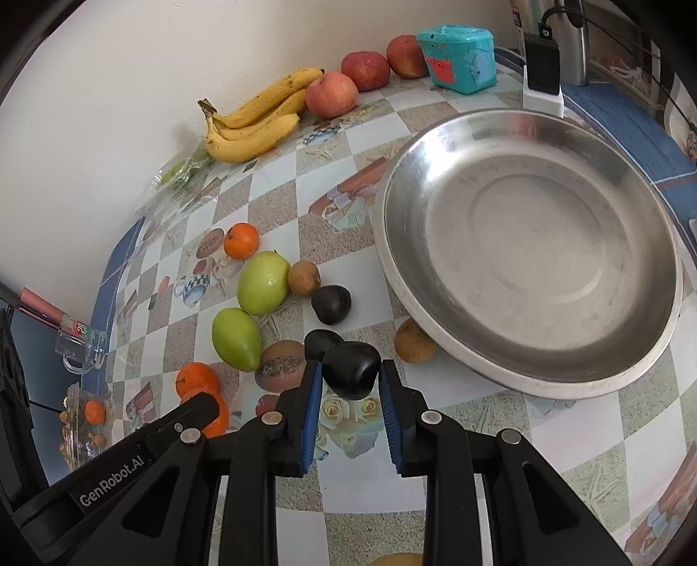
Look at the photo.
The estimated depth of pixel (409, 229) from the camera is 17.4 centimeters.
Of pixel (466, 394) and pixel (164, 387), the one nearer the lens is pixel (466, 394).
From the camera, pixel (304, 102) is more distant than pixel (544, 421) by 21.1 centimeters.
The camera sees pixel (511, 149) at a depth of 17.4 centimeters.
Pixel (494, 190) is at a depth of 17.2 centimeters.
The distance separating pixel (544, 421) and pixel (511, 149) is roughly 21.2 centimeters.
